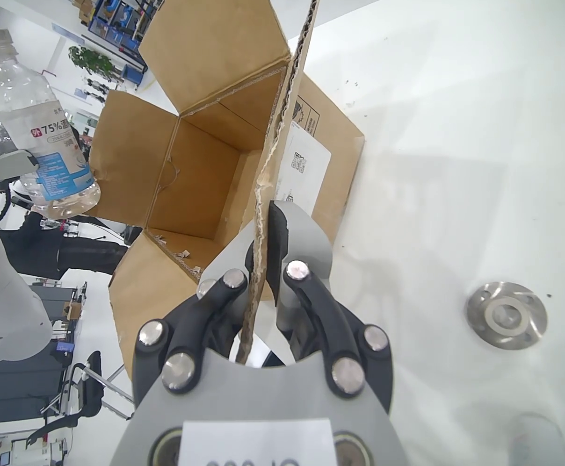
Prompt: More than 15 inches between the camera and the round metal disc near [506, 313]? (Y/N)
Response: N.

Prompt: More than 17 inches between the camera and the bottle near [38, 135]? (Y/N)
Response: N.

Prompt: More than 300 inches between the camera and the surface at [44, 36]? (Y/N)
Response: N.

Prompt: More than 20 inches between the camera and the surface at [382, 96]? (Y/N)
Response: N.

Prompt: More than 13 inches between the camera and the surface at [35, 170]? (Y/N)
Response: N.

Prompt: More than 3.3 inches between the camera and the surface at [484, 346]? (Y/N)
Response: Y.

